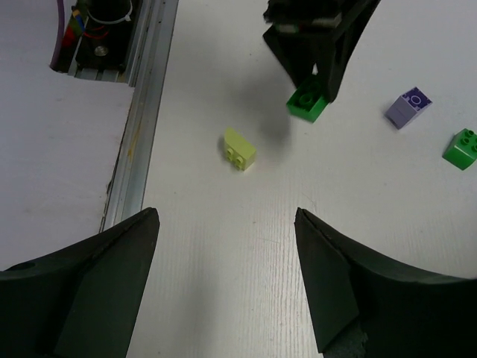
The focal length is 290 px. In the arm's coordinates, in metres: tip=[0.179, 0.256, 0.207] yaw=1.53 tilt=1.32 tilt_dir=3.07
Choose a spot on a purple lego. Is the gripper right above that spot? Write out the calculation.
Purple lego: at (413, 102)
Where the gripper would land: (216, 269)
Offset right in the image: about 0.250 m
Offset up in the image: about 0.209 m
Image right, in the arm's axes = (cos(yaw), sin(yaw)) = (cos(1.53), sin(1.53)) = (0.041, 0.999)
Image up, in the arm's axes = (-sin(yaw), cos(yaw)) = (-0.999, 0.041)
Move = offset right * image right + offset up * image up = 0.250 * (0.041, 0.999) + 0.209 * (-0.999, 0.041) = (-0.199, 0.258) m
Goal = tip + move = (0.179, 0.256) + (-0.199, 0.258) = (-0.020, 0.514) m
Distance to move = sqrt((-0.199)^2 + 0.258^2) = 0.326 m
Lined up (within 0.02 m)? 0.326 >= 0.02, so no
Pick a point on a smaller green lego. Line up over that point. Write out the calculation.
Smaller green lego: at (307, 104)
Where the gripper would land: (216, 269)
Offset right in the image: about 0.087 m
Offset up in the image: about 0.157 m
Image right, in the arm's axes = (cos(yaw), sin(yaw)) = (cos(1.53), sin(1.53)) = (0.041, 0.999)
Image up, in the arm's axes = (-sin(yaw), cos(yaw)) = (-0.999, 0.041)
Move = offset right * image right + offset up * image up = 0.087 * (0.041, 0.999) + 0.157 * (-0.999, 0.041) = (-0.153, 0.093) m
Goal = tip + move = (0.179, 0.256) + (-0.153, 0.093) = (0.026, 0.349) m
Distance to move = sqrt((-0.153)^2 + 0.093^2) = 0.179 m
Lined up already (within 0.02 m)? 0.179 >= 0.02, so no
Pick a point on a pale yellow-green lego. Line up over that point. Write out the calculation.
Pale yellow-green lego: at (241, 152)
Where the gripper would land: (216, 269)
Offset right in the image: about 0.024 m
Offset up in the image: about 0.132 m
Image right, in the arm's axes = (cos(yaw), sin(yaw)) = (cos(1.53), sin(1.53)) = (0.041, 0.999)
Image up, in the arm's axes = (-sin(yaw), cos(yaw)) = (-0.999, 0.041)
Move = offset right * image right + offset up * image up = 0.024 * (0.041, 0.999) + 0.132 * (-0.999, 0.041) = (-0.131, 0.029) m
Goal = tip + move = (0.179, 0.256) + (-0.131, 0.029) = (0.048, 0.285) m
Distance to move = sqrt((-0.131)^2 + 0.029^2) = 0.134 m
Lined up already (within 0.02 m)? 0.134 >= 0.02, so no
